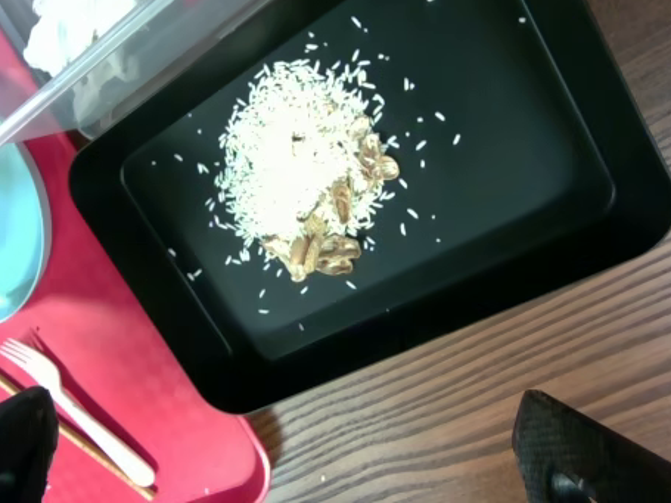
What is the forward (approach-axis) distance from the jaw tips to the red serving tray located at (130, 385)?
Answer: 21.0 cm ahead.
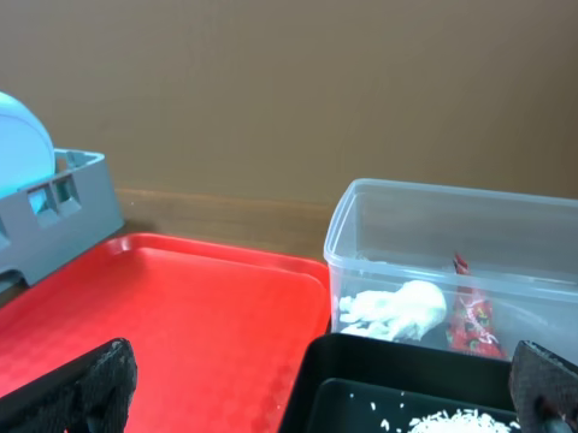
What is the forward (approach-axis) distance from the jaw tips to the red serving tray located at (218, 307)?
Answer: 24.9 cm ahead.
